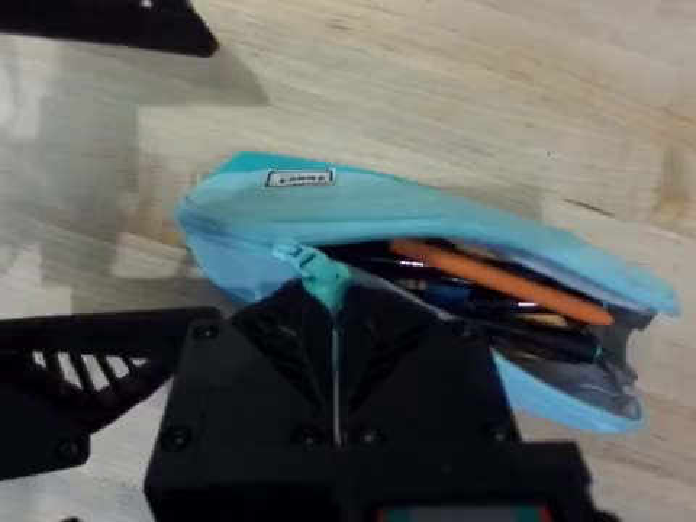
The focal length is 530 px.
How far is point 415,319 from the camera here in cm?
17.5

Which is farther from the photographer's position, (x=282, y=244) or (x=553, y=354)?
(x=553, y=354)

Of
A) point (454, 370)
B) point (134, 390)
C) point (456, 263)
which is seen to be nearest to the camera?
point (454, 370)

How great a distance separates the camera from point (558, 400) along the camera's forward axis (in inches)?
8.71

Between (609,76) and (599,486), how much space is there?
0.235m

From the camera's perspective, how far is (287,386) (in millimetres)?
150

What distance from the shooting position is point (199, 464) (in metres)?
0.112

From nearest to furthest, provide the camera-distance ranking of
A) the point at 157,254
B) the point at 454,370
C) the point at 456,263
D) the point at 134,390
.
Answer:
the point at 454,370
the point at 134,390
the point at 456,263
the point at 157,254

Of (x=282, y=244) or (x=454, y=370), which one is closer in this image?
(x=454, y=370)

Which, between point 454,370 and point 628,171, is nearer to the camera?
point 454,370

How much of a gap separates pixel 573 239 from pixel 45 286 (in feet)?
0.892

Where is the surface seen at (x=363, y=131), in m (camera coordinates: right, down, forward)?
(0.008, -0.073, 0.299)

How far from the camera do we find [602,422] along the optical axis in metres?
0.227

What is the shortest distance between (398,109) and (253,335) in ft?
0.592

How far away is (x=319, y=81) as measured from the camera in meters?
0.297

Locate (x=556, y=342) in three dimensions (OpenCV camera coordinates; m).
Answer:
(0.093, 0.037, 0.242)

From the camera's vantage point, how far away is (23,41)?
11.35 inches

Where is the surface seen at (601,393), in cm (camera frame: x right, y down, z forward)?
(11.1, 5.8, 23.7)

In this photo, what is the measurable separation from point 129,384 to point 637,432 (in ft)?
0.911

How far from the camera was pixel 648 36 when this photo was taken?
0.999 feet

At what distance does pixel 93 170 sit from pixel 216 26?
106mm

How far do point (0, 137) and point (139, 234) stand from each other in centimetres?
9.5

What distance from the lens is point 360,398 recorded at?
0.147m
